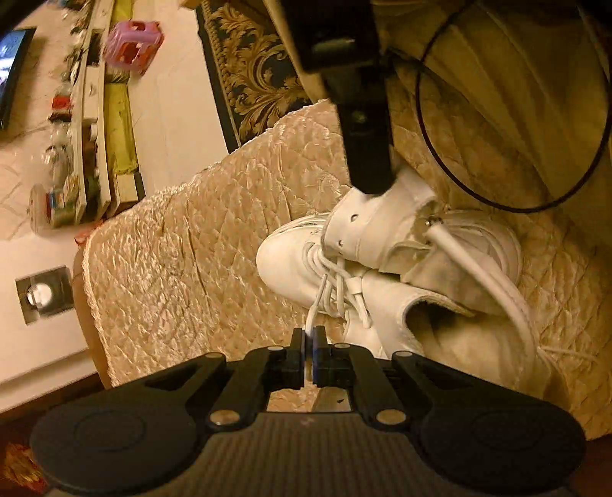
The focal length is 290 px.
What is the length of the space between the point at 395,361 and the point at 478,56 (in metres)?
0.193

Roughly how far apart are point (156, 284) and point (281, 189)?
342mm

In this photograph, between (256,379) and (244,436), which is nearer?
(244,436)

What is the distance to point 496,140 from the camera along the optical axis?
194 mm

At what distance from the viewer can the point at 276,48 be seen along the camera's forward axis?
2.335 ft

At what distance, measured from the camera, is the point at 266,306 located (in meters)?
0.411

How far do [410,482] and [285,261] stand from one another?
0.831 ft

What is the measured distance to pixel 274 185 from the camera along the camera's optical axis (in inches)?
13.87

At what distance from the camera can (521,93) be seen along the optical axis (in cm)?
11.6

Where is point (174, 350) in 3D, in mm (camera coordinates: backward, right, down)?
(-512, -271, 169)

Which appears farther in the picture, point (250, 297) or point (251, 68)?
point (251, 68)

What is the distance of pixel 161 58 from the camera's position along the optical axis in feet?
3.458

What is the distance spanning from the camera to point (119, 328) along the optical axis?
19.55 inches

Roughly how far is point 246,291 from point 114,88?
178.0 cm

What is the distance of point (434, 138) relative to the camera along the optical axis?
23.3cm

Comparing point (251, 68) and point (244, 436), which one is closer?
point (244, 436)

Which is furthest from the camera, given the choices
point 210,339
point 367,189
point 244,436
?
point 210,339

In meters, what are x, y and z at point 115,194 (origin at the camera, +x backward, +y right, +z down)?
(-1.200, -1.009, -0.381)

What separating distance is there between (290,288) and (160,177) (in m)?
1.259

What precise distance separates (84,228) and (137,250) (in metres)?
1.161

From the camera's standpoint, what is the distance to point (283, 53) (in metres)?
0.705

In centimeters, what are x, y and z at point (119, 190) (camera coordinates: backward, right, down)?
(-120.1, -98.1, -39.5)

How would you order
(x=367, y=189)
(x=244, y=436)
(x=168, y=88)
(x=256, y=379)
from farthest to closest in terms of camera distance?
(x=168, y=88) > (x=367, y=189) > (x=256, y=379) > (x=244, y=436)
